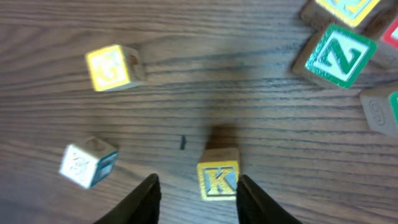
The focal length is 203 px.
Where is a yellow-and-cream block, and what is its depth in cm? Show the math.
Pixel: (112, 67)
Edges: (89, 74), (140, 60)
Span in pixels = sqrt((140 - 89)^2 + (74 - 60)^2) = 53 px
Actual span ≈ 4.1 cm
Depth = focal length * actual span / span in pixels = 203 * 4.1 / 53 = 15.7 cm
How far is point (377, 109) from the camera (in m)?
0.135
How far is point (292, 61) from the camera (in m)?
0.154
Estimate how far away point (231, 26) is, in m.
0.159
